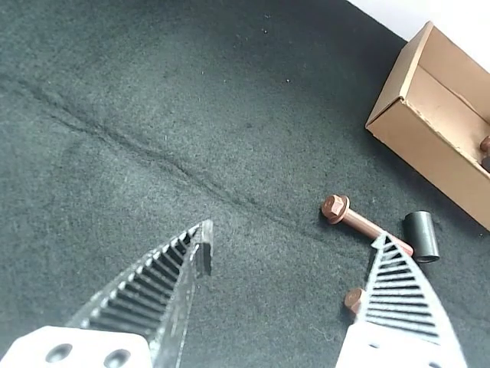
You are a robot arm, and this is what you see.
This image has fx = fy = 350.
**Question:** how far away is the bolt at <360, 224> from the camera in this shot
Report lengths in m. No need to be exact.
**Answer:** 0.27

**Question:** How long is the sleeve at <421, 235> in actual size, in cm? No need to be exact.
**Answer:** 4

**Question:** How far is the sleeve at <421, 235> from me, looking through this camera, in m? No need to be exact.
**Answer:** 0.29

